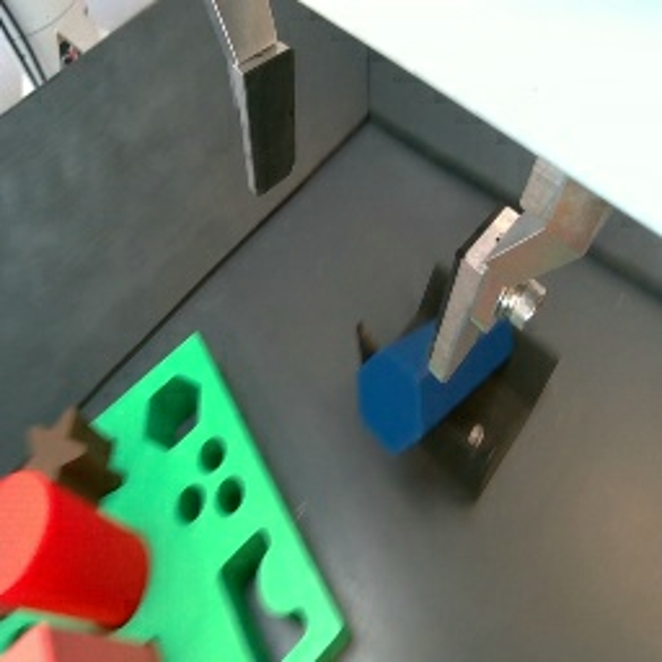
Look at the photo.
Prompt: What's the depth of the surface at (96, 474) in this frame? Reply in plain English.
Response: I'd estimate 30.4 centimeters.

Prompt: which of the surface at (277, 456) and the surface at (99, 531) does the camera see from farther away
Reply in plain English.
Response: The surface at (277, 456).

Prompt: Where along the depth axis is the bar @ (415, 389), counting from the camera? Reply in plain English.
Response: Close to 22.9 centimeters.

